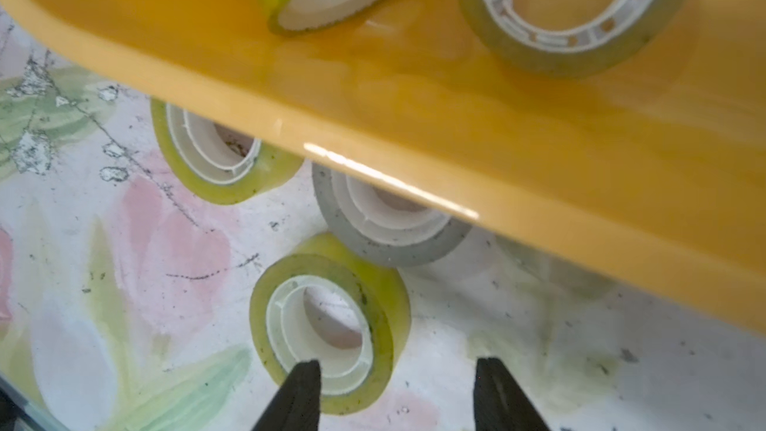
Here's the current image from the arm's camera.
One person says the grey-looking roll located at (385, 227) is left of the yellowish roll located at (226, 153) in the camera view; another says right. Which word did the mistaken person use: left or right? left
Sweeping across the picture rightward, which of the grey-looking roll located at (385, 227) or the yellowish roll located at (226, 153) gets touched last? the grey-looking roll
